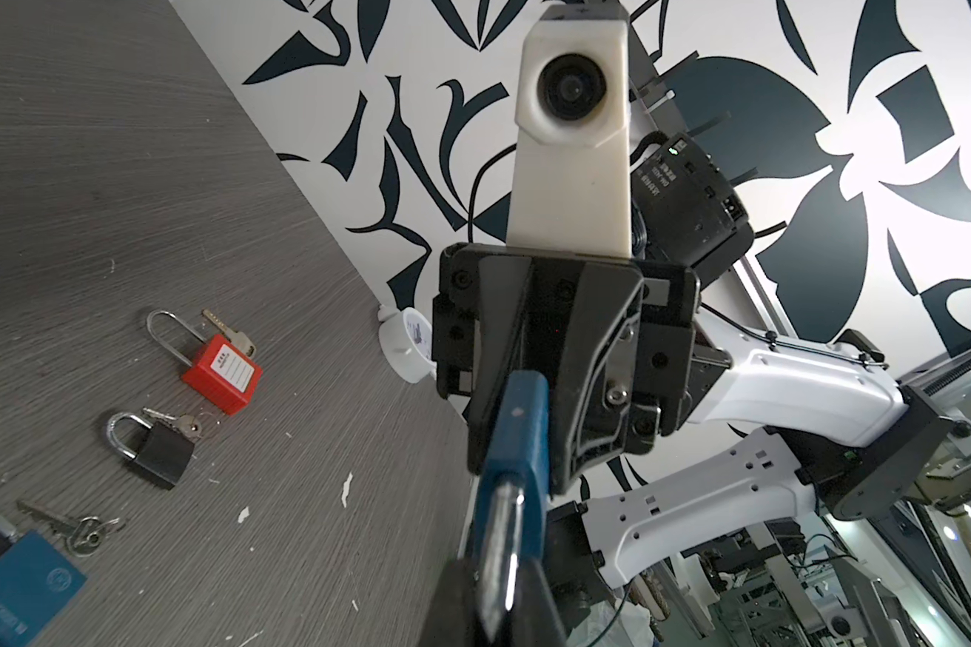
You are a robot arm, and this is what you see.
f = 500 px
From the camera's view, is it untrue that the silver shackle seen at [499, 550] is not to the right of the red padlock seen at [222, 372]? Yes.
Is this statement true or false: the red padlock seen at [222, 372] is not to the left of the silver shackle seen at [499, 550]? False.
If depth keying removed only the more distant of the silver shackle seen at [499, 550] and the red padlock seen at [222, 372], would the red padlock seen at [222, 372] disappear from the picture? Yes.
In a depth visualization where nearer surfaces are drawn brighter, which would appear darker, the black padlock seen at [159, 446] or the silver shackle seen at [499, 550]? The black padlock.
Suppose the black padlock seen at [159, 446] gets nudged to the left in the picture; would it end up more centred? No.
